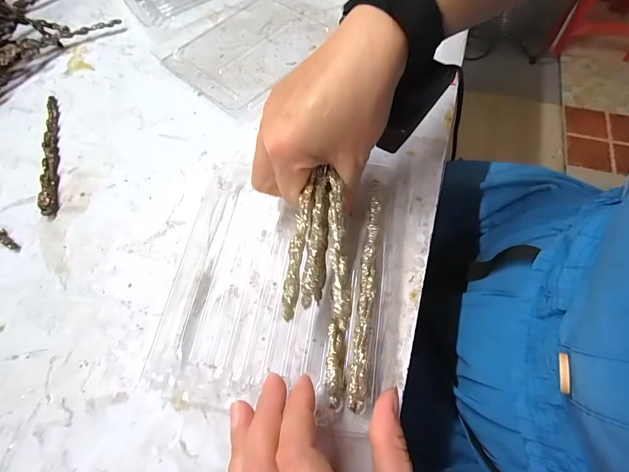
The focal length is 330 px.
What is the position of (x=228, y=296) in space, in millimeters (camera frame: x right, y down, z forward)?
(-63, 44, 237)

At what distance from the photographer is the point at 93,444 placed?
0.199 metres

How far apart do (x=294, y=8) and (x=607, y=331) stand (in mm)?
427

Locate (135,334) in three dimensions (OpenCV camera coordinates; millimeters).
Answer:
(-125, 69, 229)

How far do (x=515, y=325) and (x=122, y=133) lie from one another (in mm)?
385

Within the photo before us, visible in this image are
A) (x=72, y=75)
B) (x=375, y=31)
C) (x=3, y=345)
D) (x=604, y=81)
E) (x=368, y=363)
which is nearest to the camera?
(x=375, y=31)

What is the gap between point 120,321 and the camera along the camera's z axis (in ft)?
0.766

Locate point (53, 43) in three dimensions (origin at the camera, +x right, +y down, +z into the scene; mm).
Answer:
(-297, -219, 370)

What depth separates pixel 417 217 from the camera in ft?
0.841

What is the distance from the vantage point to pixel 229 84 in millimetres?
337

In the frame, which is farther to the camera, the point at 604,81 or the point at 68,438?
the point at 604,81

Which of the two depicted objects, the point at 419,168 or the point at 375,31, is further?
the point at 419,168

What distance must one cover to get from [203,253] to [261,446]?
0.145 metres

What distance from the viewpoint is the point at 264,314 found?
230mm

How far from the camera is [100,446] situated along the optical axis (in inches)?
7.84

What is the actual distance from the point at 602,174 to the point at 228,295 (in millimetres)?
1365

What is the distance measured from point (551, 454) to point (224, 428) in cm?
21.1

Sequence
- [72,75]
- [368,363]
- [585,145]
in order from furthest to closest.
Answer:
1. [585,145]
2. [72,75]
3. [368,363]

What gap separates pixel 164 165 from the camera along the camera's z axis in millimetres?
294

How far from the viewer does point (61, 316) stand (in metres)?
0.237

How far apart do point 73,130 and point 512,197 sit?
470 millimetres

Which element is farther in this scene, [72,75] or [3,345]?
[72,75]

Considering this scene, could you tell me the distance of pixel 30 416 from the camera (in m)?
0.208
